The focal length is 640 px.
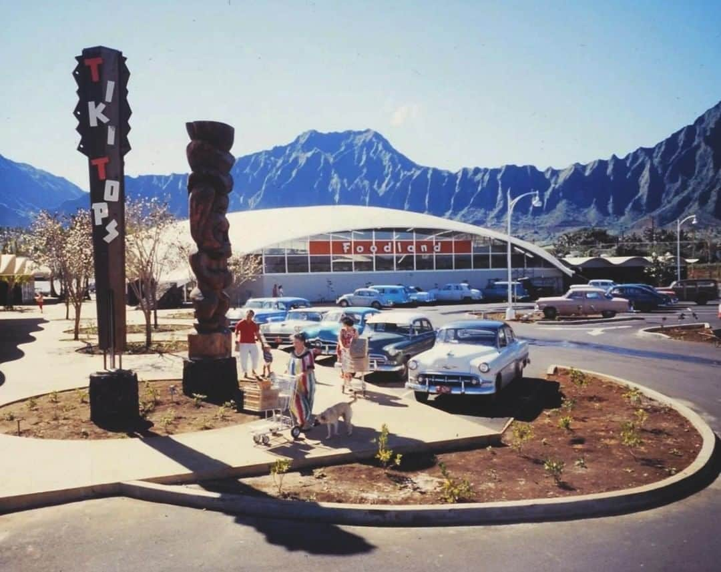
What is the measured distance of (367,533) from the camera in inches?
243

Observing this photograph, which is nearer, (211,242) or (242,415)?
(242,415)

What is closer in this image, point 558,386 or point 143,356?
point 558,386

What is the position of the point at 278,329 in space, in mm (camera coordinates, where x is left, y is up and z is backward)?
(2696, -1419, -20922)

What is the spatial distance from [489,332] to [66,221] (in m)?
32.7

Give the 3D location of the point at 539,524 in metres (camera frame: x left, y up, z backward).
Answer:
(-1.80, -2.39, -6.41)

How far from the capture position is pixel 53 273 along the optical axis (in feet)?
176

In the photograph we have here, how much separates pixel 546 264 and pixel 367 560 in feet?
177

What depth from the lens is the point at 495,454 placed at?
344 inches

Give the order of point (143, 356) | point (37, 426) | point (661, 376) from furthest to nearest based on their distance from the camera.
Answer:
point (143, 356) > point (661, 376) > point (37, 426)

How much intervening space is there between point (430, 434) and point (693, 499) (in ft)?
11.7

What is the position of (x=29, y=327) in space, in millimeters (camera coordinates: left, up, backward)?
(15933, -1994, -30812)

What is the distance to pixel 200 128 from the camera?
12.6 meters

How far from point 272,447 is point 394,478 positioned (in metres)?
1.93

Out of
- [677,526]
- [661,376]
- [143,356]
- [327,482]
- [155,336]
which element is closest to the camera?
[677,526]

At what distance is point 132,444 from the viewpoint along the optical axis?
8914 mm

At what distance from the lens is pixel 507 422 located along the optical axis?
417 inches

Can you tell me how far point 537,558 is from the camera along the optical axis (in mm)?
5570

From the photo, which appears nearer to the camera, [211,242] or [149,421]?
[149,421]

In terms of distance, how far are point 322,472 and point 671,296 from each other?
126 feet

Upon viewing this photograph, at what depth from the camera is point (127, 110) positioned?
1060 cm

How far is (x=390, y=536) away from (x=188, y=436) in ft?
14.1

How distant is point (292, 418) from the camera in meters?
9.40
